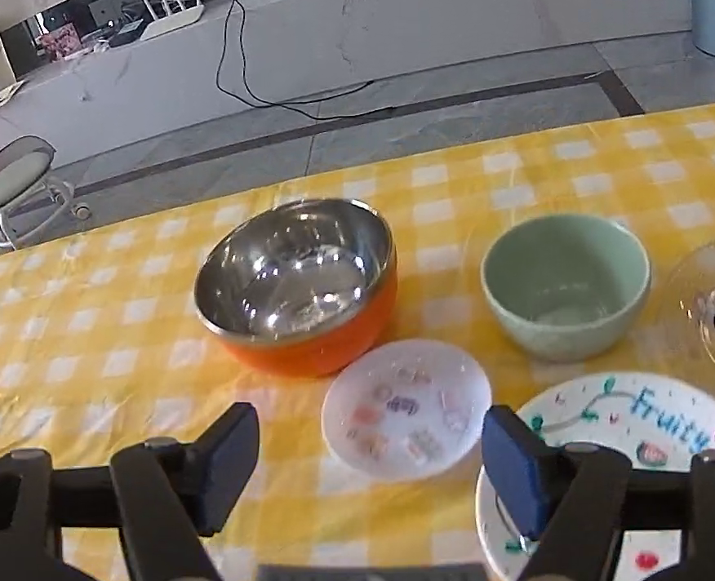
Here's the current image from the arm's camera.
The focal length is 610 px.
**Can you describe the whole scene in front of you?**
A table covered with a checked cloth holds two bowls and some plates, one of them decorated with painted fruit and lettering. Beyond the table there is a tiled floor with a dark cable lying on it, and part of a chair shows at the left. Two dark gripper fingers reach in from the bottom of the view.

**Is pixel (329, 148) more in the foreground than the green bowl near (565, 285)? Answer yes or no.**
No

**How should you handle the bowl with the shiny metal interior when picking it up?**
Grip it firmly by the rim and keep it level, since its smooth surface could slip.

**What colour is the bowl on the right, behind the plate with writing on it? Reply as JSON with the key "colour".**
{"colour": "light green"}

**Of pixel (641, 392) and pixel (570, 300), which is a longer way from the camera?**
Pixel (570, 300)

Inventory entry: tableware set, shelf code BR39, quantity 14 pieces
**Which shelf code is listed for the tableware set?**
Shelf code BR39

**Please identify which of the small translucent plate near (406, 410) and pixel (695, 169) is nearest the camera.**
The small translucent plate near (406, 410)

**In the actual world, pixel (695, 169) is how far from the small translucent plate near (406, 410)? I need it in cm. No need to be exact.**
30 centimetres

